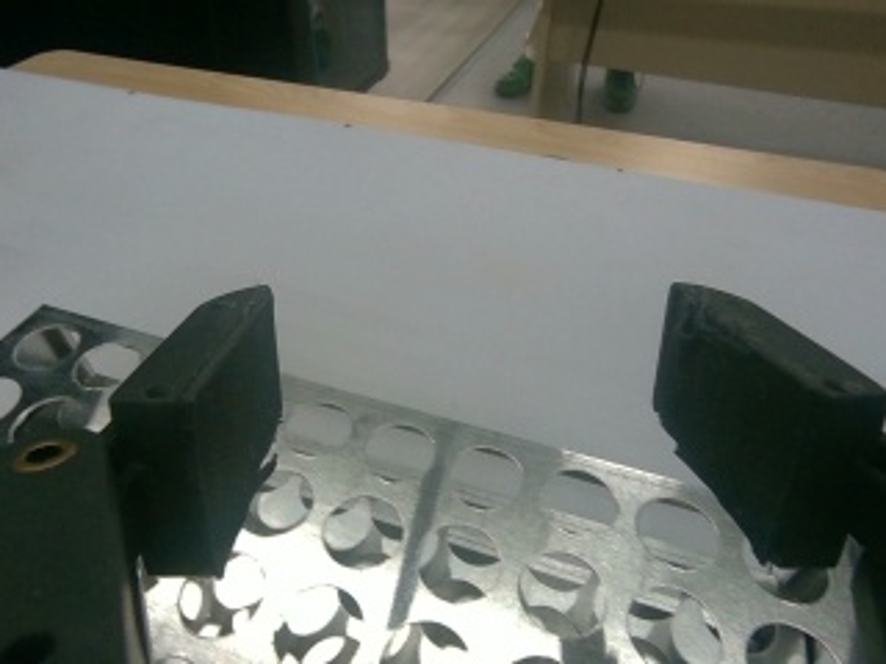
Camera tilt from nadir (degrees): 46°
